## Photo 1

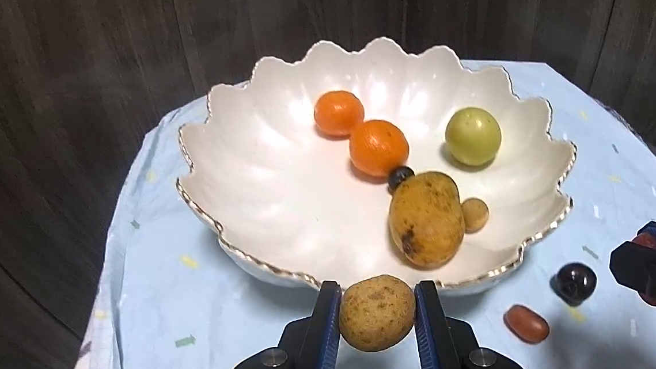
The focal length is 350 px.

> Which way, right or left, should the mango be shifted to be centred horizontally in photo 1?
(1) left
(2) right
(1) left
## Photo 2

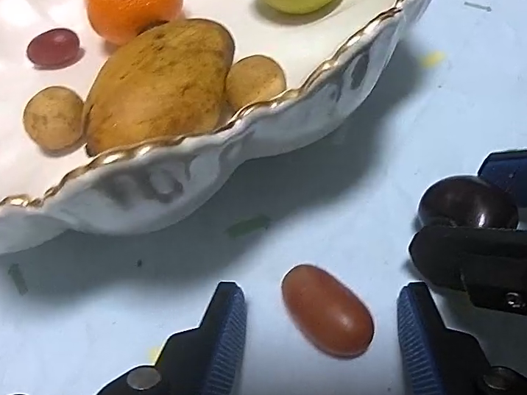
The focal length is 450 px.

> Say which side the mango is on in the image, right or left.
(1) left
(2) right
(1) left
